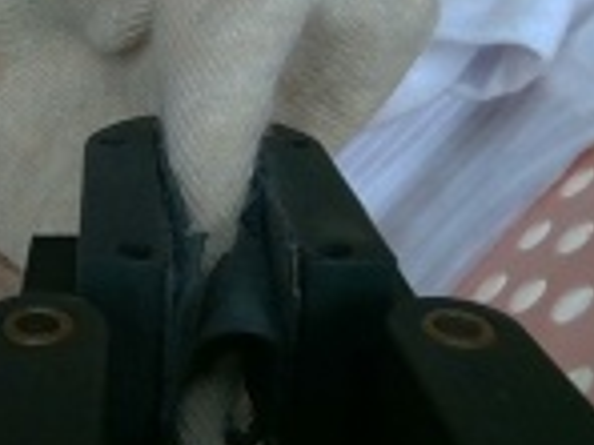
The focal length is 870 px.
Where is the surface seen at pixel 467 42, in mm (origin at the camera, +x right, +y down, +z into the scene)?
(33, -37, 184)

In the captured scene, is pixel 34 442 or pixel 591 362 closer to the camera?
pixel 34 442

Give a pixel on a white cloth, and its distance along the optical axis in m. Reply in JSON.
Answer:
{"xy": [535, 46], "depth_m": 0.179}

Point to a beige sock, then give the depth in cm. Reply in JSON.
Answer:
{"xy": [114, 10], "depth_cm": 11.1}

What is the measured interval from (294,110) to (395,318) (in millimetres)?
50

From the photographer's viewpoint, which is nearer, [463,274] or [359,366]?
[359,366]

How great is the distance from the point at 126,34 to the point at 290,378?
5.3 centimetres

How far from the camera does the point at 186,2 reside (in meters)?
0.104

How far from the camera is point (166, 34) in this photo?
0.105 meters

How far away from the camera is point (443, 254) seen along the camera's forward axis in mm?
214

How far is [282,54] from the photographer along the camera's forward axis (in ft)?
0.340

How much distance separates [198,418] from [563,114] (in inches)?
5.64

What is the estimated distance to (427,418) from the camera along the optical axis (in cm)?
7.0

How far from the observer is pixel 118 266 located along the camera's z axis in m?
0.078

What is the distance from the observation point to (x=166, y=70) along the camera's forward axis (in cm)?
10.4

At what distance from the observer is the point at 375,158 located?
213 mm

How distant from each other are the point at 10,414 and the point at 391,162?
0.529 feet

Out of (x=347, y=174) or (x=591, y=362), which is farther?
(x=347, y=174)

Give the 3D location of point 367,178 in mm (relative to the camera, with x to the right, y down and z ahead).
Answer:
(15, -11, 212)
